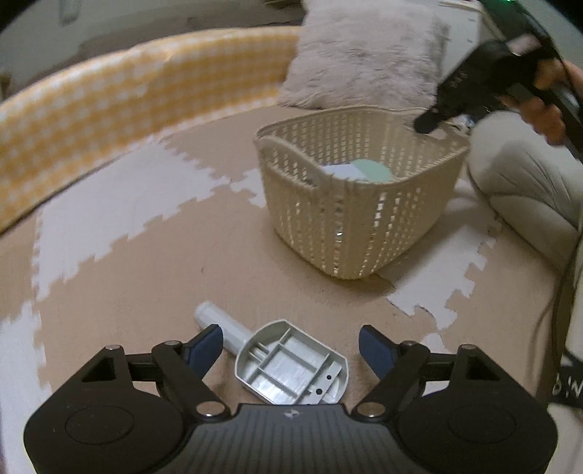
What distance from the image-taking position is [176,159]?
39.9 centimetres

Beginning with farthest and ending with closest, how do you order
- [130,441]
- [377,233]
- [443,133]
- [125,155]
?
[125,155] > [443,133] > [377,233] > [130,441]

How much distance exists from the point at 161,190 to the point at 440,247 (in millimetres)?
347

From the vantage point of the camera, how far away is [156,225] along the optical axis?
0.910ft

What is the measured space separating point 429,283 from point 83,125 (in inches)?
22.56

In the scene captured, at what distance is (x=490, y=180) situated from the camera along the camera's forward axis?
0.932 feet

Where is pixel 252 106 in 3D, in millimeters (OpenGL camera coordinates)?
(-93, 389, -578)

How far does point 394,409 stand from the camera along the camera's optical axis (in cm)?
6.0

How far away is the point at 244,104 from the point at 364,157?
41.0 centimetres

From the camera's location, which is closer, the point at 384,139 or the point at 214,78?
the point at 384,139

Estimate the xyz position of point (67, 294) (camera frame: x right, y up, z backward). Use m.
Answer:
(-0.230, -0.029, -0.210)

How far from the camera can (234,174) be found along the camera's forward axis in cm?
34.7

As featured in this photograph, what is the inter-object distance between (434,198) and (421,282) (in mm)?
72

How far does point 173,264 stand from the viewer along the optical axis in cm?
23.6

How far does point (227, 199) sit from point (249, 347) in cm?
20.4

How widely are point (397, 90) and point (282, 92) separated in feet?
0.931

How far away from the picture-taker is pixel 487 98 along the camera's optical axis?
16.2 centimetres

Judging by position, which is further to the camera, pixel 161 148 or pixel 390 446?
pixel 161 148

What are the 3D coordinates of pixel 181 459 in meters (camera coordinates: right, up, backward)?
(-0.022, -0.040, -0.042)

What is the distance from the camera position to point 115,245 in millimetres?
258

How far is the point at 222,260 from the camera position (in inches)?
9.38

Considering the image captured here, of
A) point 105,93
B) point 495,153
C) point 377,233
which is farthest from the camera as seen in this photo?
point 105,93

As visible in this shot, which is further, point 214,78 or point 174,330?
point 214,78
